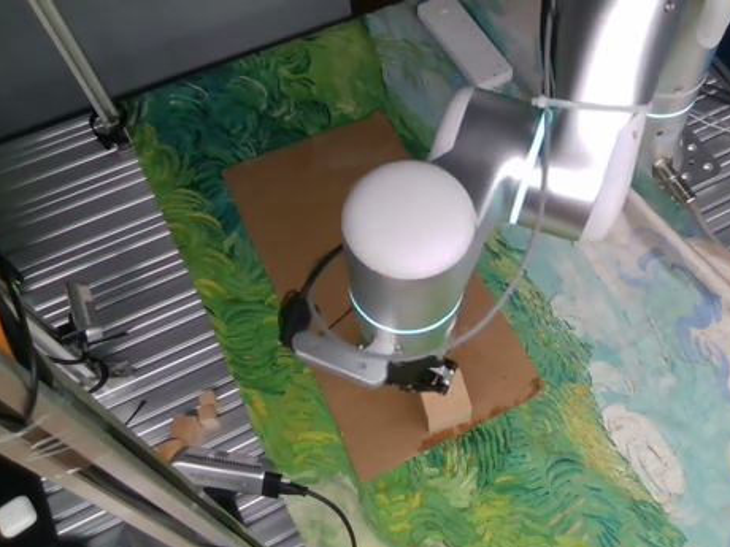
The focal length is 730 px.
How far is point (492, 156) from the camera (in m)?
0.554
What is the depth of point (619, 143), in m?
0.570
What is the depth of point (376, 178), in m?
0.486
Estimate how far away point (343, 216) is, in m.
0.486
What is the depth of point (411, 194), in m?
0.481
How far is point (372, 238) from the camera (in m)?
0.475
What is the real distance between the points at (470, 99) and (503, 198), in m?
0.091
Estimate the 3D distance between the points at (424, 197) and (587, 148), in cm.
15.8
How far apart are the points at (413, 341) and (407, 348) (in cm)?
1.6
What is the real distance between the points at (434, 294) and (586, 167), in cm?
15.7
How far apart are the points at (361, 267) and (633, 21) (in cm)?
27.2
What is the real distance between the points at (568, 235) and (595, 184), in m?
0.056
